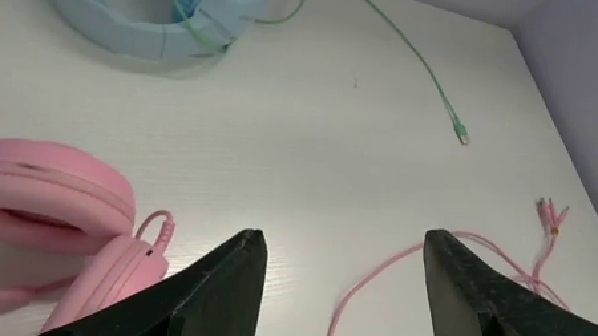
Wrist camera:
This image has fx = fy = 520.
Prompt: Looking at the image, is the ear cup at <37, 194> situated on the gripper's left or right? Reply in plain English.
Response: The ear cup at <37, 194> is positioned to the gripper's left.

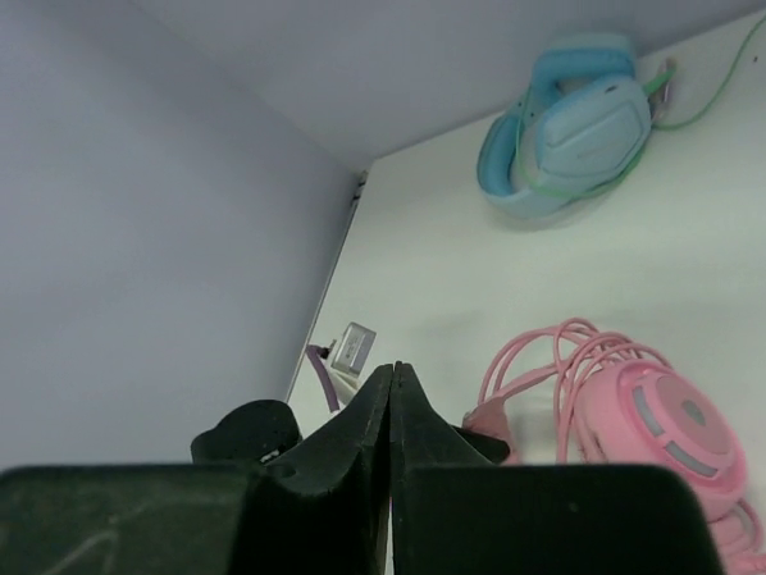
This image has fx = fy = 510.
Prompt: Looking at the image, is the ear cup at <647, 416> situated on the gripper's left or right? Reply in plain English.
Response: The ear cup at <647, 416> is positioned to the gripper's right.

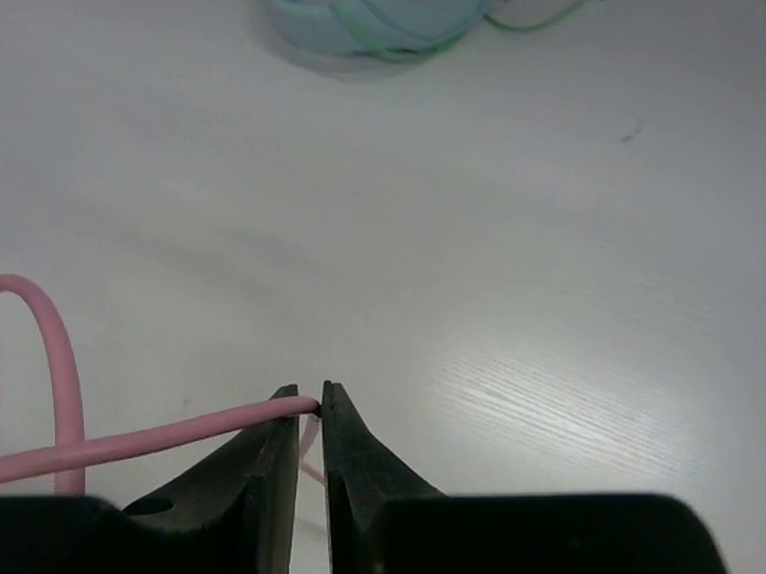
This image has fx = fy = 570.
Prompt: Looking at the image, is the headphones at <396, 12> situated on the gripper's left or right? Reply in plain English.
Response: The headphones at <396, 12> is positioned to the gripper's right.

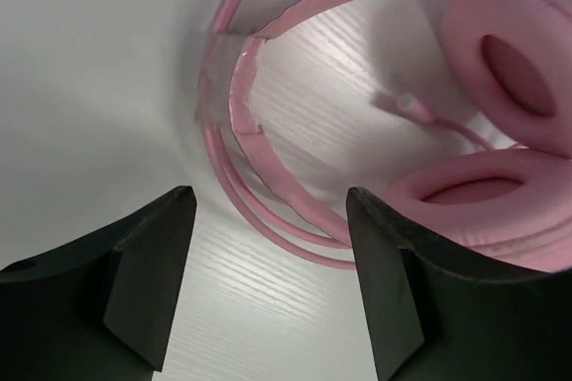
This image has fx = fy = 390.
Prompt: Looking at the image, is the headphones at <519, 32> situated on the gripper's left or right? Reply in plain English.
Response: The headphones at <519, 32> is positioned to the gripper's right.

